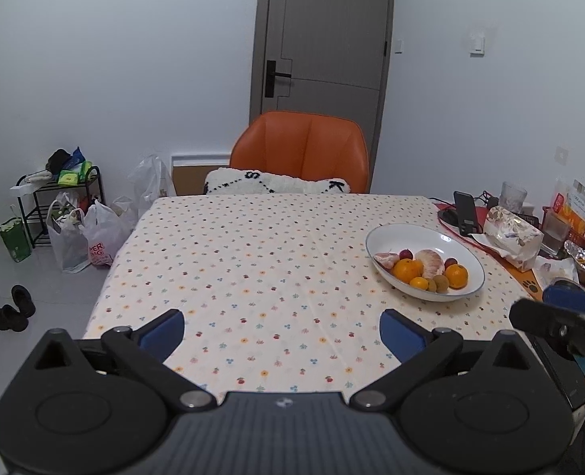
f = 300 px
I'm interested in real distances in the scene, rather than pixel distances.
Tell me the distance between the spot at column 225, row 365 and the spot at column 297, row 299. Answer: roughly 13.7 cm
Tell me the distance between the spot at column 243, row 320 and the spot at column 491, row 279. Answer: roughly 44.0 cm
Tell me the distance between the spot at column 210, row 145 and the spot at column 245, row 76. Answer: roughly 48.4 cm
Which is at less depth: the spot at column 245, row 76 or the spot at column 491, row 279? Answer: the spot at column 491, row 279
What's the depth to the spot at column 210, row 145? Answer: roughly 176.2 cm
